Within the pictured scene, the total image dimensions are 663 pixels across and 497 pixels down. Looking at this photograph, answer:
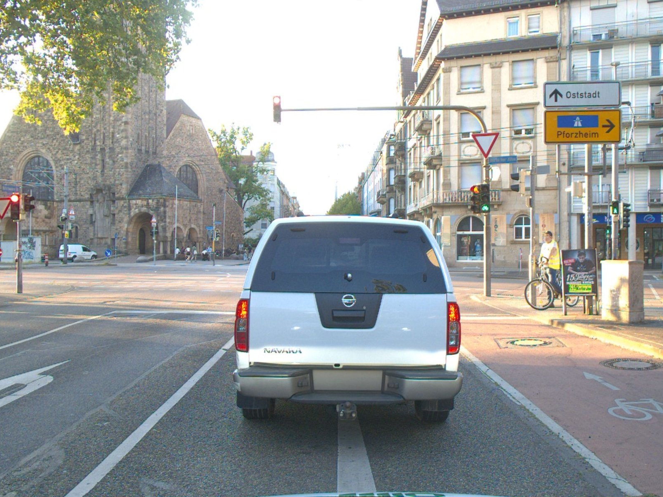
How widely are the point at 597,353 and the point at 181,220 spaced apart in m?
71.6

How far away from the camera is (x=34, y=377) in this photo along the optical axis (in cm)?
788

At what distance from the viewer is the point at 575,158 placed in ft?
156

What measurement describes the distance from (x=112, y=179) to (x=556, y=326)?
73.0 m

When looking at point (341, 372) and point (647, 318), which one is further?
point (647, 318)

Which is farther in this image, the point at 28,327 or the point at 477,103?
the point at 477,103

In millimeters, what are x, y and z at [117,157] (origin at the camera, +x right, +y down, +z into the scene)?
(-24481, -9955, 77636)

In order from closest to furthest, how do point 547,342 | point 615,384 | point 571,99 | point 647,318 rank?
point 615,384 < point 547,342 < point 647,318 < point 571,99

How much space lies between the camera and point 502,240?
4940 centimetres

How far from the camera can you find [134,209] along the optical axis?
252ft

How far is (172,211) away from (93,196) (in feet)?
33.9

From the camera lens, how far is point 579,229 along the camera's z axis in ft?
156

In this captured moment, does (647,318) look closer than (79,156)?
Yes

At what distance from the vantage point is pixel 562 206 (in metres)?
47.5

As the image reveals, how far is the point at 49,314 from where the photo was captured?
611 inches

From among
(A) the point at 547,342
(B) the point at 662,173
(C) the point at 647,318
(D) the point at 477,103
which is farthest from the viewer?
(D) the point at 477,103

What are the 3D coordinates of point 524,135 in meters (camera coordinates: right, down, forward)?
(14.28, -8.00, 48.95)

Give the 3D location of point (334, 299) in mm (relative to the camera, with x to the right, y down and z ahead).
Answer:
(20, 365, 5005)

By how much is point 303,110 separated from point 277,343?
688 inches

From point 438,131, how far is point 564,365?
48050mm

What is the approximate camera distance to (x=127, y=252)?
77.0 meters

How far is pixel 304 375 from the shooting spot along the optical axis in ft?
16.3

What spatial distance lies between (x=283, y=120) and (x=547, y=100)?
1066 cm
